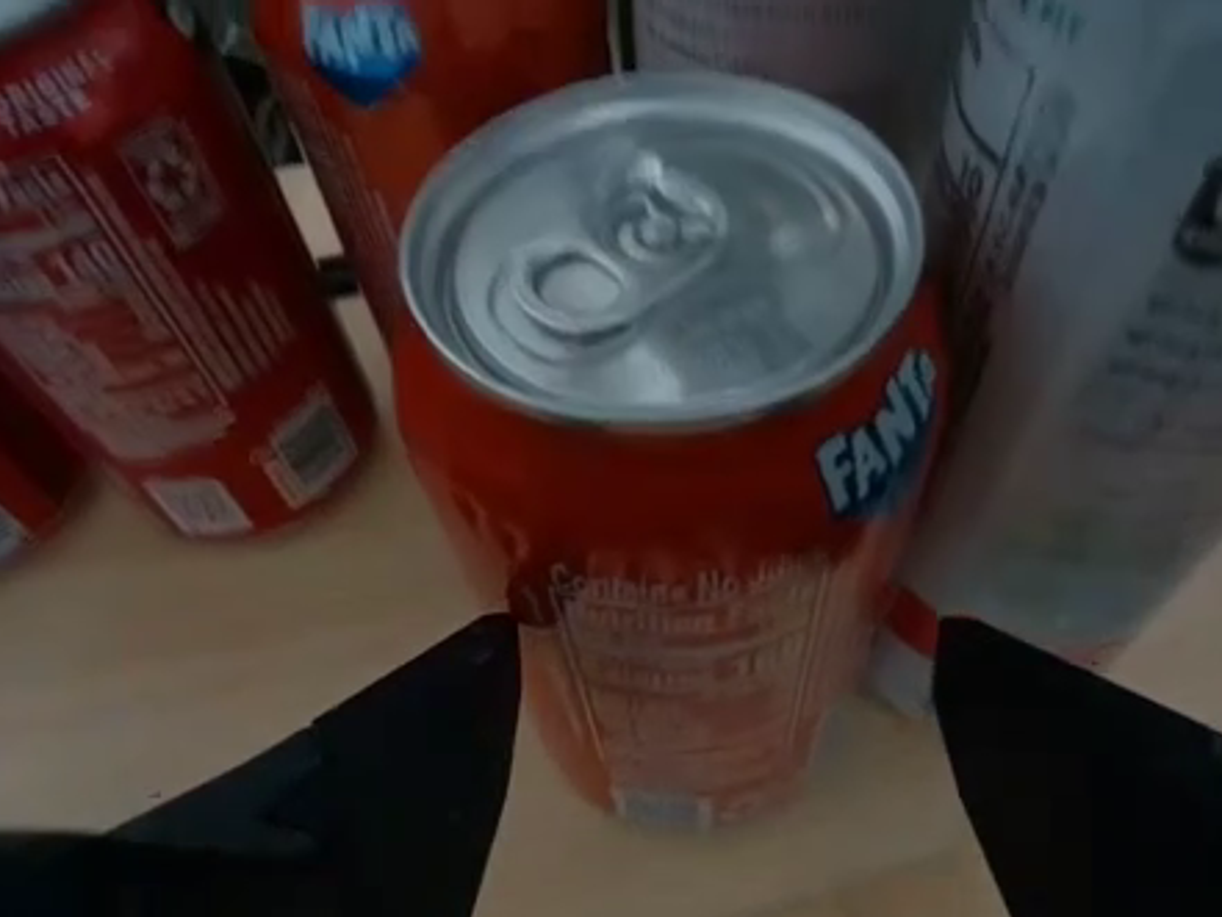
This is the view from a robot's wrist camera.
| the orange Fanta can breadth | 2.1 inches |
| the orange Fanta can camera depth | 3.3 inches |
